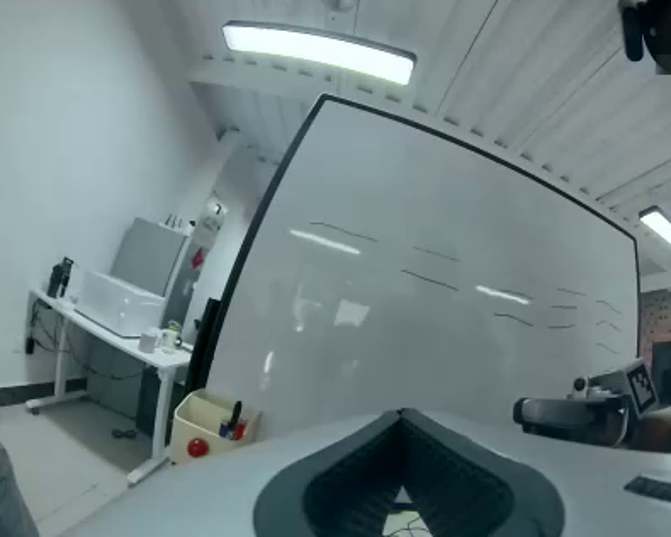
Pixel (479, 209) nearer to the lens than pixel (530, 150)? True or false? true
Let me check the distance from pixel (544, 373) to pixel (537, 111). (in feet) 6.3 feet
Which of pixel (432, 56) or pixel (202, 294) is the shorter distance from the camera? pixel (432, 56)
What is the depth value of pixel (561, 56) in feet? 2.9 feet
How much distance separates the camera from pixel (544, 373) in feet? 1.5 feet
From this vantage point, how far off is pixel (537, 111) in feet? 4.3 feet
